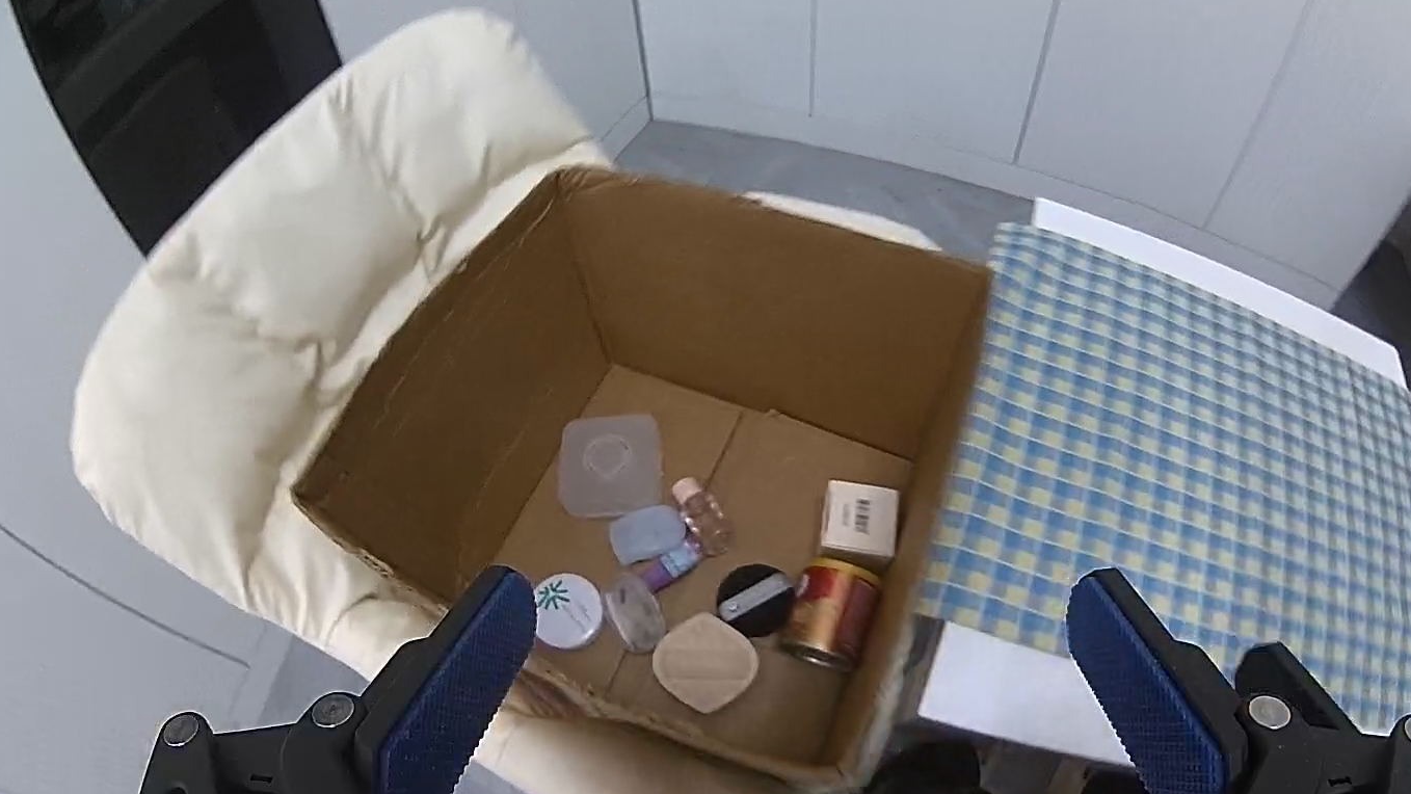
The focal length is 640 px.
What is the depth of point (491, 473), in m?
0.443
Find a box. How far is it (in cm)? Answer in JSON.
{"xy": [794, 352], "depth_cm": 46.4}
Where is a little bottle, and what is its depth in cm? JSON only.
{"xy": [708, 526], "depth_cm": 45.6}
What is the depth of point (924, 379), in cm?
43.4
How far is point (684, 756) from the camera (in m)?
0.331
